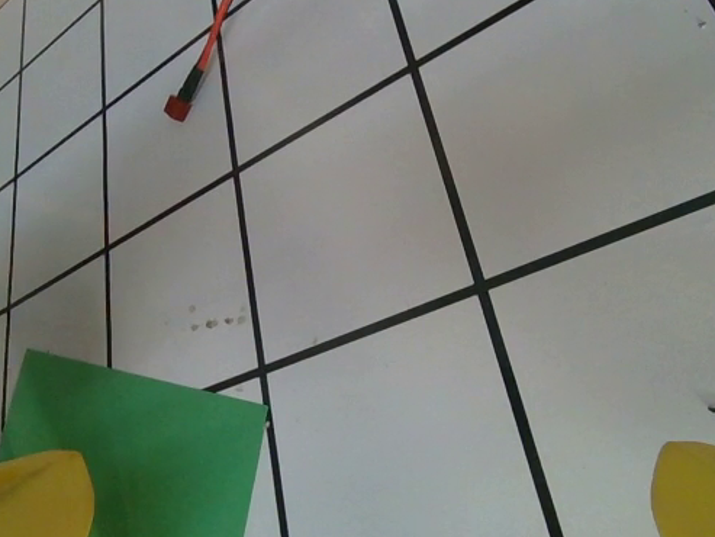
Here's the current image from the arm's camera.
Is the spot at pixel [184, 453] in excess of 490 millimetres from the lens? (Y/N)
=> N
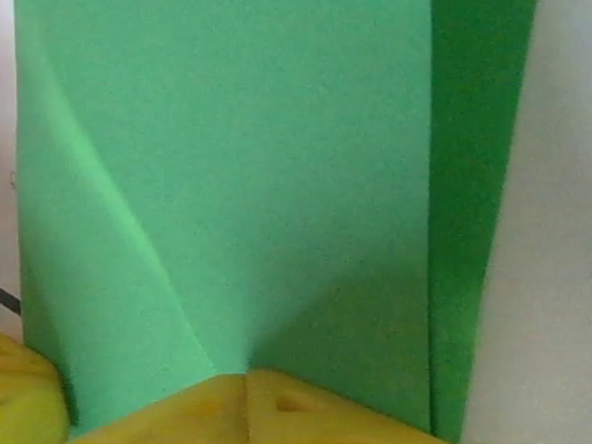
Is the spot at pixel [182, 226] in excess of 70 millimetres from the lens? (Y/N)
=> Y
